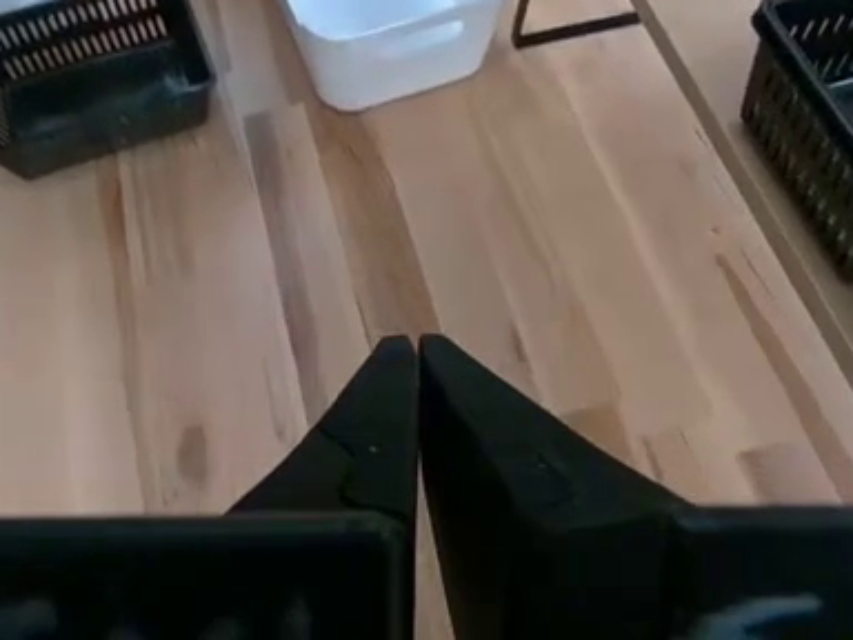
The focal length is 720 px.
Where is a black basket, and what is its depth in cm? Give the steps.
Location: (83, 70)
Opposite edges: (57, 0), (103, 154)
Size in pixels = √((103 - 57)² + (154 - 0)²) = 161 px
Actual size ≈ 11.4 cm
Distance from the camera = focal length · actual size / size in pixels = 720 · 11.4 / 161 = 51.0 cm
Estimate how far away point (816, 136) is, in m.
0.261
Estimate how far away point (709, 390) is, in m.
0.409
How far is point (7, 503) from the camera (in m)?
0.389
